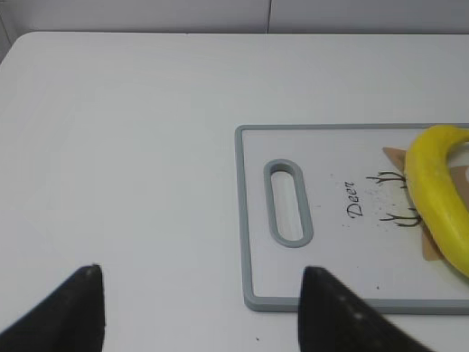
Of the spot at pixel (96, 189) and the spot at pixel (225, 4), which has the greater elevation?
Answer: The spot at pixel (225, 4) is higher.
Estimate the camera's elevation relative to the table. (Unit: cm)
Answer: The camera is at 34.1 cm.
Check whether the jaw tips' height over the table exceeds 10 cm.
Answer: Yes
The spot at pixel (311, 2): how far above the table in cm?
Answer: Its height is 4.4 cm.
